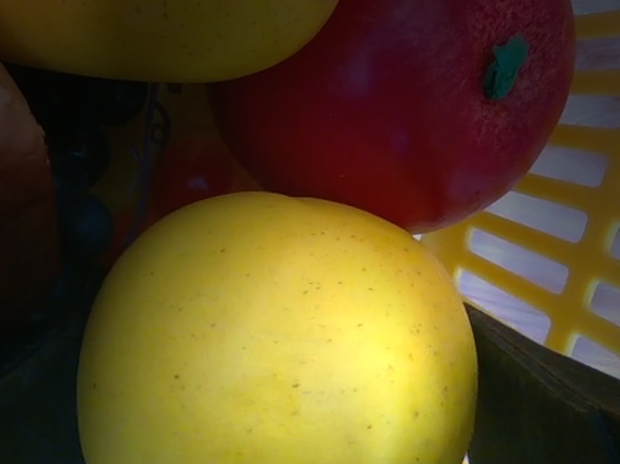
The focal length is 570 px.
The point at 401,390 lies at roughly 9 cm from the camera.
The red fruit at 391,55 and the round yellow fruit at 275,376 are 6 cm apart.
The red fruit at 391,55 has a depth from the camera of 10 cm.
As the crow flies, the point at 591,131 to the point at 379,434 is 10 cm.
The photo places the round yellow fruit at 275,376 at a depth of 8 cm.
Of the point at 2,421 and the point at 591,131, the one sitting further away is the point at 591,131.
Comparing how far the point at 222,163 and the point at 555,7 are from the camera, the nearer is the point at 555,7.
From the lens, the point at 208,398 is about 8 cm away.
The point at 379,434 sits 9 cm from the camera.
